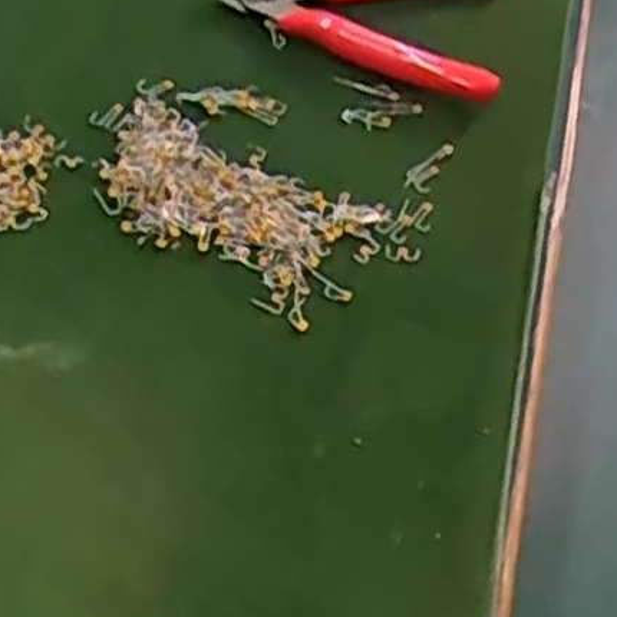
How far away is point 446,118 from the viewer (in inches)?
17.16

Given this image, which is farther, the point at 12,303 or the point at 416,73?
the point at 416,73

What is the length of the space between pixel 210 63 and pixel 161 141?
0.062 m

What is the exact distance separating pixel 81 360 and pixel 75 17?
17.9 centimetres

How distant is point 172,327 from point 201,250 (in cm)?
3.5

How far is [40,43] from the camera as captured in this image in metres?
0.472

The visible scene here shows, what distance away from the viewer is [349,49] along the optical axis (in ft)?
1.454

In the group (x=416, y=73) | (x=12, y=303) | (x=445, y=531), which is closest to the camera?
(x=445, y=531)

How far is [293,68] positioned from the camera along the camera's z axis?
0.447 metres

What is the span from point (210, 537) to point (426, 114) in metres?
0.196

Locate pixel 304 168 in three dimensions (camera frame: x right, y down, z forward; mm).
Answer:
(-1, -54, 425)

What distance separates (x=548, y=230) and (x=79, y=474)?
19.1 cm

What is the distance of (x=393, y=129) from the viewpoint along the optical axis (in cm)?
43.0

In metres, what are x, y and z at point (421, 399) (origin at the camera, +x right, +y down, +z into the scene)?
(0.037, 0.030, 0.358)

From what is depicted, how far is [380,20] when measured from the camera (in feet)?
1.522

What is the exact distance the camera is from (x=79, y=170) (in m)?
0.406

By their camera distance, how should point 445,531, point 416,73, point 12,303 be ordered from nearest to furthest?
point 445,531 → point 12,303 → point 416,73

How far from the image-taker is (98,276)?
38.1 centimetres

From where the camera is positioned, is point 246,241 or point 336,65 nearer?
point 246,241

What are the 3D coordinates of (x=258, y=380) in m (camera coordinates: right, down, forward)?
(-0.016, 0.024, 0.359)

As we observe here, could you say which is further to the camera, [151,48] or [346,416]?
[151,48]

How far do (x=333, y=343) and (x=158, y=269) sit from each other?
6.7 cm

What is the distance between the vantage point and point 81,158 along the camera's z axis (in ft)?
1.343
